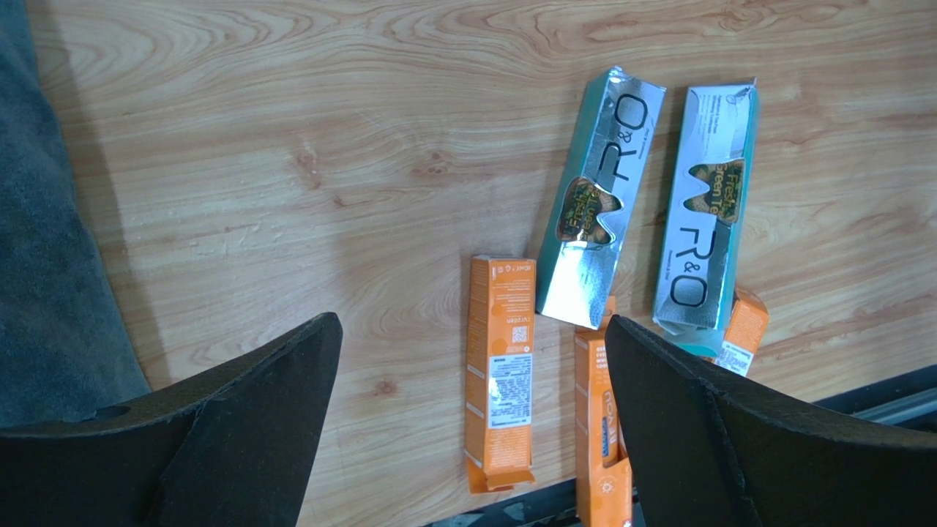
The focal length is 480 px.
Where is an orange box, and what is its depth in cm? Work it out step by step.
Position in the image: (501, 368)
Edges: (499, 491), (500, 258)
Apparent size = sqrt((500 - 499)**2 + (491 - 258)**2) = 233 px
True size ~ 16.8 cm
Depth = focal length * true size / apparent size = 480 * 16.8 / 233 = 34.6 cm
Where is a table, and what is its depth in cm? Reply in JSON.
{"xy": [275, 165], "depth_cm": 32.7}
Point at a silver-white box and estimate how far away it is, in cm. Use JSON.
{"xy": [599, 208], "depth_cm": 34.4}
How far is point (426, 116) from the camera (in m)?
0.35
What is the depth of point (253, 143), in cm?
32.3
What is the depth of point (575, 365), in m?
0.39
